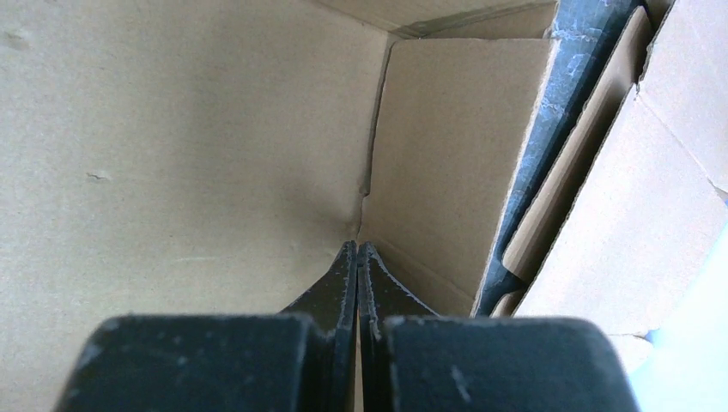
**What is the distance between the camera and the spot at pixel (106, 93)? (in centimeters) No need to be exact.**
10 cm

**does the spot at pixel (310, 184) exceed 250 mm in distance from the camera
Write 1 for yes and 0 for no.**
0

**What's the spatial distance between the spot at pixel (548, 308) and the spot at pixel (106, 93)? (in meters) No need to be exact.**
0.29 m

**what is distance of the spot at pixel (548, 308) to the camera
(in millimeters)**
275 mm

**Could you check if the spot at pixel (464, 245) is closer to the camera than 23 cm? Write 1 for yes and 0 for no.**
1

